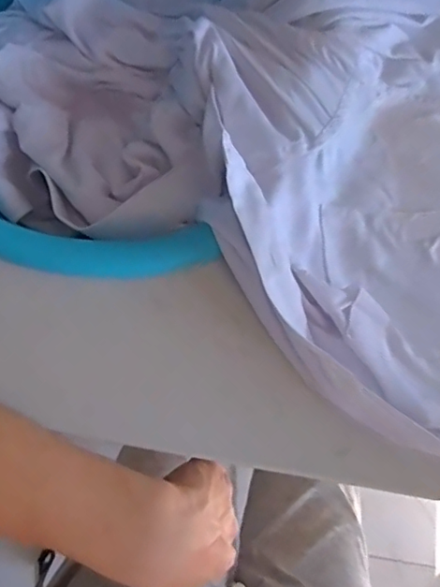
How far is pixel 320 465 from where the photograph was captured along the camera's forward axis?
31.6cm

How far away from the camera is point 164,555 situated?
29.2 cm

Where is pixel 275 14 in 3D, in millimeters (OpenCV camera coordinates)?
(39, -200, 374)

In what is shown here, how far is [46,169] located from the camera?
14.49 inches

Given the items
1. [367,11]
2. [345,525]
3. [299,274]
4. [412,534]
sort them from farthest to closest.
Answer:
[412,534]
[345,525]
[367,11]
[299,274]

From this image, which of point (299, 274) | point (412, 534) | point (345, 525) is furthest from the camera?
point (412, 534)

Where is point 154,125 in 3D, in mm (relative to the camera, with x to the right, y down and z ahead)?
(-51, -127, 392)

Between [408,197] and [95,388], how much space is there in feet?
0.78

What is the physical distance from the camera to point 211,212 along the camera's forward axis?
33.6 centimetres

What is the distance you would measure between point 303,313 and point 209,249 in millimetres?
69

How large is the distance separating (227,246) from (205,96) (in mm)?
111

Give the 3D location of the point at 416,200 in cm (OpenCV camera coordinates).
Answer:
(13.0, -6.3, 36.1)

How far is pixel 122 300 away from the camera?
323mm

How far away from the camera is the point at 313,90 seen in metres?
0.35

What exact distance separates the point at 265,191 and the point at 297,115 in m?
0.06

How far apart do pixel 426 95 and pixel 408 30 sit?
0.05 m

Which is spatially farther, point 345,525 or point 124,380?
point 345,525

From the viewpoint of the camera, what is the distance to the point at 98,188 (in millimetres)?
375

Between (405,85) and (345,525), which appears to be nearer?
(405,85)

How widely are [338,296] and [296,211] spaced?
0.06m

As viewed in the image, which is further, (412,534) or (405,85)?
(412,534)

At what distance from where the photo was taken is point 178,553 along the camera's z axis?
0.30 m

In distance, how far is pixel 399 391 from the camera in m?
0.32
